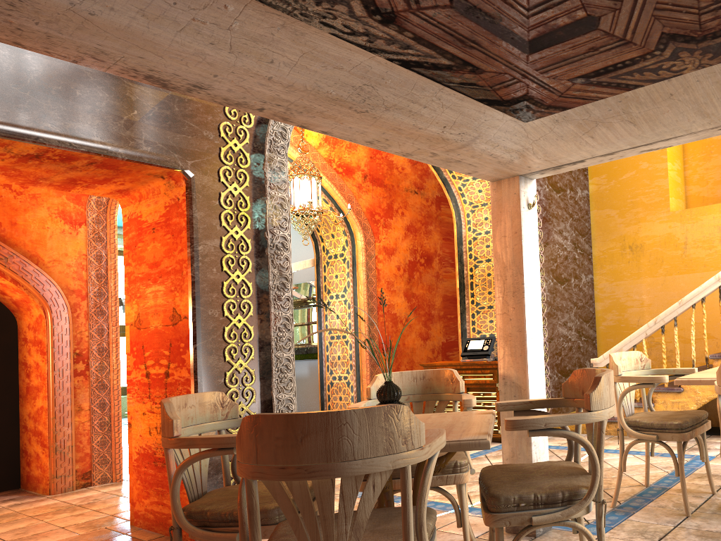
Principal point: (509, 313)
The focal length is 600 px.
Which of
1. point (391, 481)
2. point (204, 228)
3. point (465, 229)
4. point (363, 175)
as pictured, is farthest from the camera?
point (363, 175)

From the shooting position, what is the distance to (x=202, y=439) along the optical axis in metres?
2.68

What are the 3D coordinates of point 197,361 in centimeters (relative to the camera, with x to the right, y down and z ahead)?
(-224, 35, 439)

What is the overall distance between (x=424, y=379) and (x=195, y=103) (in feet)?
8.94

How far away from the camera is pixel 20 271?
613cm

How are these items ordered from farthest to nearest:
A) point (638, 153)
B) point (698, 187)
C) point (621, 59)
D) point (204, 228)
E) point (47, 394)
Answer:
point (698, 187), point (47, 394), point (204, 228), point (638, 153), point (621, 59)

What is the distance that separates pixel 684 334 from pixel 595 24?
22.9 feet

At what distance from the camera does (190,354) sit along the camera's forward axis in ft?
14.4

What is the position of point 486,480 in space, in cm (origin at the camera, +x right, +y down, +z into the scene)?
(-8, 82, 295)

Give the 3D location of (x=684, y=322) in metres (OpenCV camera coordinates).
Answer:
(2.62, 0.13, 8.77)

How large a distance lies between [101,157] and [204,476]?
236 cm

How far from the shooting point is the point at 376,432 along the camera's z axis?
6.46 feet

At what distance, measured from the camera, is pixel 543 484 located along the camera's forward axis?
2.82 meters

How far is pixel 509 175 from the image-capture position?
4.09 metres

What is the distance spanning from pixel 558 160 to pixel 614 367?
1701mm

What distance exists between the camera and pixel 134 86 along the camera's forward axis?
413cm

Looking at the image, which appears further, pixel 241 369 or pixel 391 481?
pixel 241 369

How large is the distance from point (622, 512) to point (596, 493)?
1.88 m

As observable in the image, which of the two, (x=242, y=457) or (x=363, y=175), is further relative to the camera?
(x=363, y=175)

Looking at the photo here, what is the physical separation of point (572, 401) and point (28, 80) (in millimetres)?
3818

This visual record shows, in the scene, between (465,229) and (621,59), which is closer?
(621,59)

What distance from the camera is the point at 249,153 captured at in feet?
15.8

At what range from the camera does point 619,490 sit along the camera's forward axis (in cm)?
462
